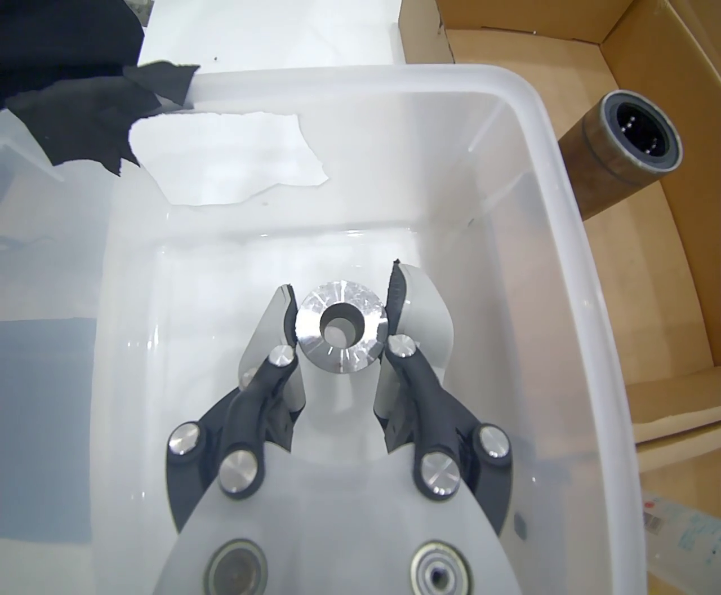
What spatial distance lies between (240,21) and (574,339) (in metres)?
0.333

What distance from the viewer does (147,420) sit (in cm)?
14.7

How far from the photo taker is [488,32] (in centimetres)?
22.3

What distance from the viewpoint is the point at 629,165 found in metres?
0.116

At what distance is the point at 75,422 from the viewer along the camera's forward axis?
0.141 m

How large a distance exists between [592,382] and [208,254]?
19.4 centimetres

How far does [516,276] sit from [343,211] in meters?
0.100

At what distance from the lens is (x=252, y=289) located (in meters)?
0.167

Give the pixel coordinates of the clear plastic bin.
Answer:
(350, 72)

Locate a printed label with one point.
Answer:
(675,524)

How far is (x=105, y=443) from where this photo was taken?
0.463 feet

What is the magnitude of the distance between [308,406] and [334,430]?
2.0 cm

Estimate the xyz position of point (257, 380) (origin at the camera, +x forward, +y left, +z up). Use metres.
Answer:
(0.080, 0.028, -0.029)

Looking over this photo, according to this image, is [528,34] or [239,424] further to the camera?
[528,34]

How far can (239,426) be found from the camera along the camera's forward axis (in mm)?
66

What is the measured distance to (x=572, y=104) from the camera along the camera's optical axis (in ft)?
0.681

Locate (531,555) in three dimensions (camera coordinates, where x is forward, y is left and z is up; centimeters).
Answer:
(8.8, -6.7, -10.1)

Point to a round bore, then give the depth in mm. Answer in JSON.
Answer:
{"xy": [343, 355], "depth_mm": 103}

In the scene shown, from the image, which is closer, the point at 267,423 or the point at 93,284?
the point at 267,423

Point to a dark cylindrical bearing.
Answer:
(630, 141)

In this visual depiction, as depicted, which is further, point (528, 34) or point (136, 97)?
point (528, 34)
